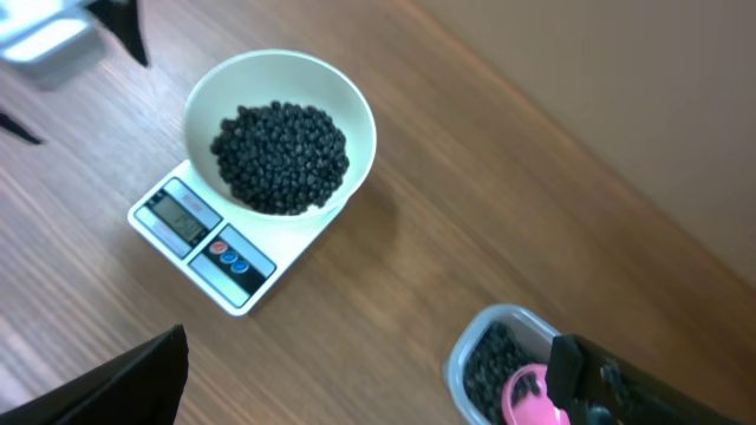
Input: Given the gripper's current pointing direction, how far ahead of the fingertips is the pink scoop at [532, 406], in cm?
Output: 19.8 cm forward.
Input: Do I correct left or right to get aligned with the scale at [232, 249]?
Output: Left for the scale at [232, 249].
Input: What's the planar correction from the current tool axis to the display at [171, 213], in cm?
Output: Move the gripper 20.1 cm left and 8.6 cm down.
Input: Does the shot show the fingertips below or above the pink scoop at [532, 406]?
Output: The fingertips appear above the pink scoop at [532, 406] in the shot.
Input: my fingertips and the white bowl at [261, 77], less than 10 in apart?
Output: No.
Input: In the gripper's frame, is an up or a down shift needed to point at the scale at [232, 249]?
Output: In the gripper's frame, the vertical direction toward the scale at [232, 249] is down.
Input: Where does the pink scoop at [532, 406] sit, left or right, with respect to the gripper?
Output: Right, as far as I can tell.
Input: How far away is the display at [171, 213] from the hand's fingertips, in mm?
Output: That's about 345 mm.
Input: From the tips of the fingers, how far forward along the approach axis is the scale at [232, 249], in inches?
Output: 9.9 in in the pointing direction.
